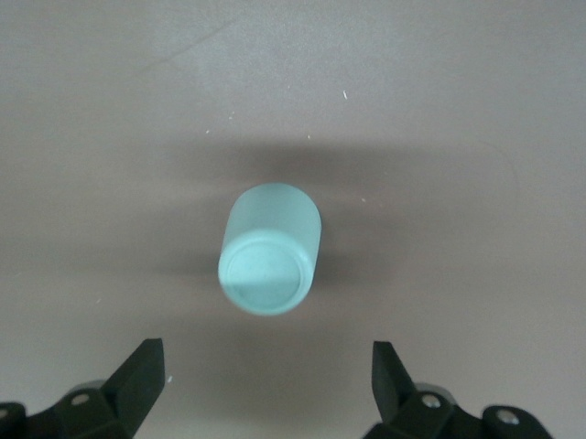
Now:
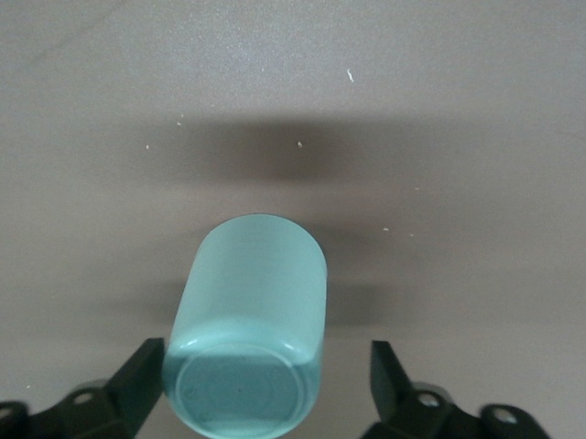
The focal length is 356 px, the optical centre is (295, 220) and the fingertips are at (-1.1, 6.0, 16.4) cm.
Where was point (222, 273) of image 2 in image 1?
[254, 211]
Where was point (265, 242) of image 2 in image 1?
[281, 197]
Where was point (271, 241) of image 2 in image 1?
[285, 195]
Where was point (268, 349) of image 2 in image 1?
[283, 248]
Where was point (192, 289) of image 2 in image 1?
[233, 221]
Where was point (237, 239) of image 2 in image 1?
[262, 193]
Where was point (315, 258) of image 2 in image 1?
[314, 213]
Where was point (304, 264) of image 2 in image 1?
[306, 214]
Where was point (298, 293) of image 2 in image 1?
[302, 226]
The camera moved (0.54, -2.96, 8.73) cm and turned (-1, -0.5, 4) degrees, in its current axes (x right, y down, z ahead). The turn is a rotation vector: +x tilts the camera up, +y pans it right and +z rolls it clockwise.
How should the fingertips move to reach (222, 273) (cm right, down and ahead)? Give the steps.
Match in image 1: (254, 211)
Lens distortion: small
Without the rotation = (254, 211) rotated by (1, 0.5, -4) degrees = (256, 208)
Parallax in y = 208 - 273 = -65 px
Pixels from centre = 208 - 220 = -12 px
Depth = (focal length * move down - pixels from centre * move ahead) / parallax = (356 * (-2.96) - (-12) * 8.73) / (-65) = (-1053.76 - (-104.76)) / (-65) = -949 / (-65) = 14.6 cm
Right of the camera = (x - centre x) * depth / focal length = (222 - 295) * 14.6 / 356 = -3.0 cm
Down from the camera = (y - centre y) * depth / focal length = (273 - 220) * 14.6 / 356 = 2.2 cm
From the fingertips = (right, down, depth) - fingertips = (-3.0, 2.2, 14.6) - (-1.1, 6.0, 16.4) = (-1.9, -3.8, -1.8) cm
Between the fingers? no
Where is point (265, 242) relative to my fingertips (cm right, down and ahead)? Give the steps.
Match in image 1: (281, 197)
Lens distortion: small
Without the rotation = (281, 197) rotated by (1, 0.5, -4) degrees = (282, 192)
Parallax in y = 192 - 242 = -50 px
Pixels from centre = 192 - 220 = -28 px
Depth = (focal length * move down - pixels from centre * move ahead) / parallax = (356 * (-2.96) - (-28) * 8.73) / (-50) = (-1053.76 - (-244.44)) / (-50) = -809.32 / (-50) = 16.2 cm
Right of the camera = (x - centre x) * depth / focal length = (265 - 295) * 16.2 / 356 = -1.4 cm
Down from the camera = (y - centre y) * depth / focal length = (242 - 220) * 16.2 / 356 = 1.0 cm
From the fingertips = (right, down, depth) - fingertips = (-1.4, 1.0, 16.2) - (-1.1, 6.0, 16.4) = (-0.3, -5.0, -0.2) cm
Between the fingers? no
